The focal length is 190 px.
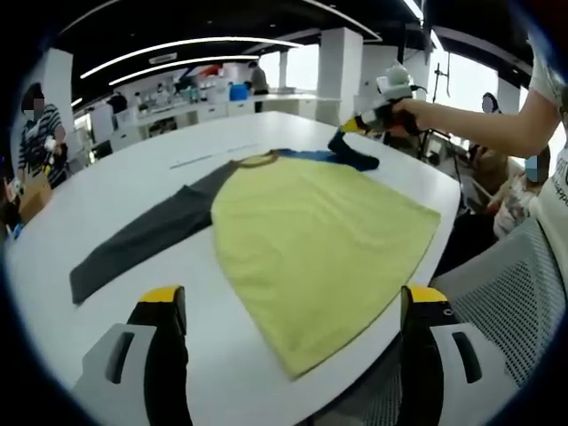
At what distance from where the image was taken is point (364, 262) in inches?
8.95

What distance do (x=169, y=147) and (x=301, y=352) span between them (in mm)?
757

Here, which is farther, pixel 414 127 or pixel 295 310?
pixel 414 127

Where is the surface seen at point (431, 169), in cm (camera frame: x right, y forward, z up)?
(48.8, 51.7, 14.1)

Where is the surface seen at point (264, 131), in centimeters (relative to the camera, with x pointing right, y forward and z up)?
(-10.9, 70.2, 31.3)

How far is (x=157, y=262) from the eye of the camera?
21.0 centimetres

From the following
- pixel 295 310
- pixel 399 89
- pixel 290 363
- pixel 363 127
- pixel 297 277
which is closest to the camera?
pixel 290 363

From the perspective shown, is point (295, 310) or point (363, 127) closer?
point (295, 310)

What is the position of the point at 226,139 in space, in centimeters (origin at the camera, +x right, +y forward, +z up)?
(-23.7, 62.0, 25.5)

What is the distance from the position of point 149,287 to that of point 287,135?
640 mm

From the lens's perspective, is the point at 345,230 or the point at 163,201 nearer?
the point at 345,230

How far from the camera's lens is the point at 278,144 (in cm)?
58.1

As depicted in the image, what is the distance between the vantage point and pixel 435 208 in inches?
12.98

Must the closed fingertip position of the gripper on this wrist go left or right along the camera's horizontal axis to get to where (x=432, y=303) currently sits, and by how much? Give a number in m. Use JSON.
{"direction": "right", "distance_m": 0.079}

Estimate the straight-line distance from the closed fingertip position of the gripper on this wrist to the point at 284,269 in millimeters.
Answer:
99

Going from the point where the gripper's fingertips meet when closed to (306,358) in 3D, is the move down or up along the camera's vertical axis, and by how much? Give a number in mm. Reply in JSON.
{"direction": "down", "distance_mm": 87}

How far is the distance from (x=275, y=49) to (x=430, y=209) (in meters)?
6.45

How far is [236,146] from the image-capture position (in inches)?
21.77

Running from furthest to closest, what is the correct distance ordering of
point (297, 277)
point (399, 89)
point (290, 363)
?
point (399, 89) → point (297, 277) → point (290, 363)

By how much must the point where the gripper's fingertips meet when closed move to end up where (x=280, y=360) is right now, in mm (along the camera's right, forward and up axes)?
(-9, 10, -89)

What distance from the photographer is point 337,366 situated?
0.414 ft

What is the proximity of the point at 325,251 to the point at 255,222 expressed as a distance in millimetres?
113

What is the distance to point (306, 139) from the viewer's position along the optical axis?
2.064 ft

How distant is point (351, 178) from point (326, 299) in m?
0.29

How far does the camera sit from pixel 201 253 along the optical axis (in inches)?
9.15

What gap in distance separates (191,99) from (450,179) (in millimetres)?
6074

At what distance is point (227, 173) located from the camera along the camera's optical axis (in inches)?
15.92
